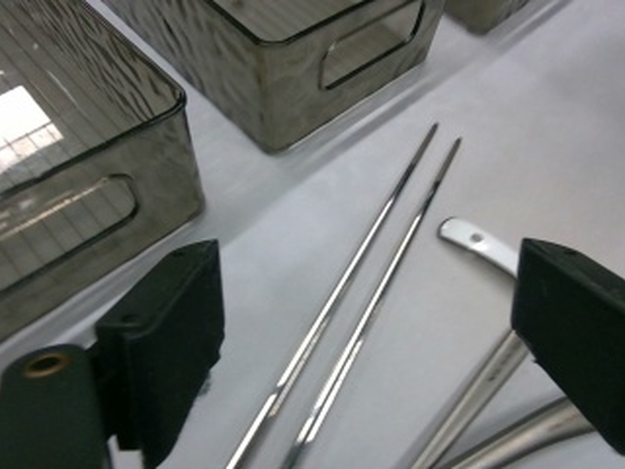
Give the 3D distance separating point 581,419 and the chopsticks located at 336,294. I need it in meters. 0.126 m
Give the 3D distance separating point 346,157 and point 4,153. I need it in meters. 0.190 m
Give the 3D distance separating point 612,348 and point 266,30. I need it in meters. 0.302 m
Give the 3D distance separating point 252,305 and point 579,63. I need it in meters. 0.311 m
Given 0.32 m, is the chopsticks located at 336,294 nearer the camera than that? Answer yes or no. Yes
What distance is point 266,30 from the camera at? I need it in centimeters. 30.7 cm
